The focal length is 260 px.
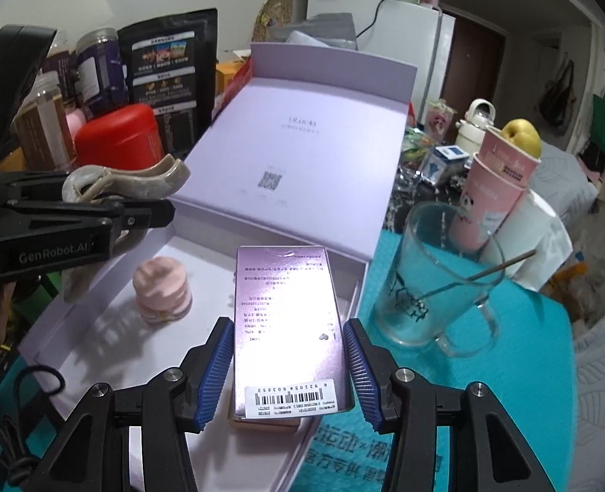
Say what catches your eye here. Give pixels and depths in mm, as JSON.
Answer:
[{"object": "pink round puff", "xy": [161, 289], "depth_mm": 190}, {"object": "purple carton", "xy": [290, 330], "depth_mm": 112}]

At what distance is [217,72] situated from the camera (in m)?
0.423

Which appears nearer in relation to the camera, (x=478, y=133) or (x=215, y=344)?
(x=215, y=344)

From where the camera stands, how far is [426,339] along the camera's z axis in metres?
0.201

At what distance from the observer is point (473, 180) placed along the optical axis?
0.896 ft

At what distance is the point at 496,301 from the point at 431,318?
0.530 feet

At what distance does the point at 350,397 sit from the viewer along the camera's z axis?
3.73 inches

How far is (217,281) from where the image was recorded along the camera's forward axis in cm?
24.4

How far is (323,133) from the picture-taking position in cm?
26.1

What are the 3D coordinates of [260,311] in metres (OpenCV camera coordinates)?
(-0.019, 0.030, 0.115)

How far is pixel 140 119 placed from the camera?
0.205m

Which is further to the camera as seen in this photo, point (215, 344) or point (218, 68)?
point (218, 68)

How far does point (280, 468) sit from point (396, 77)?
1.310 ft

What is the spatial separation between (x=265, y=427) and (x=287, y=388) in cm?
7.1

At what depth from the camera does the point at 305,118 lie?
27.3 centimetres

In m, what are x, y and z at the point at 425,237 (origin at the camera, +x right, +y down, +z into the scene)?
(0.104, -0.008, 0.206)

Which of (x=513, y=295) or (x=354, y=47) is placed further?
(x=354, y=47)

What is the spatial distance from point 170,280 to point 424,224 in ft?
0.703
